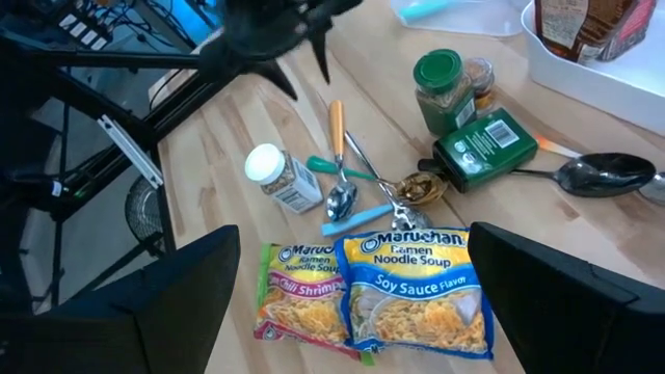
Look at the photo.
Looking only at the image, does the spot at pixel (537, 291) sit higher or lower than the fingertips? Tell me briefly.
In the image, the spot at pixel (537, 291) appears lower than the fingertips.

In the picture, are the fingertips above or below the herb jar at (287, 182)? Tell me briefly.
The fingertips appear below the herb jar at (287, 182) in the picture.

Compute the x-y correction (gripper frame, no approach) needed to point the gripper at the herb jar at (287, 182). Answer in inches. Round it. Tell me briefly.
You'd move 2 in to the left and 3 in down.

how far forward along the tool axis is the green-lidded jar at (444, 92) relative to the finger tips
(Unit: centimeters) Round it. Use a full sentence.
Projected onto the approach axis, the distance from the fingertips to the green-lidded jar at (444, 92) comes to 23 cm.

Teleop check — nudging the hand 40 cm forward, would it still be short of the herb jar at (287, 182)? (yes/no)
No.

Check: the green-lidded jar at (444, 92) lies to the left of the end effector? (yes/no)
No.

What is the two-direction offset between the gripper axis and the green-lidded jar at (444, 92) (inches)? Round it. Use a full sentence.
Move the gripper 4 in to the right and 1 in up.

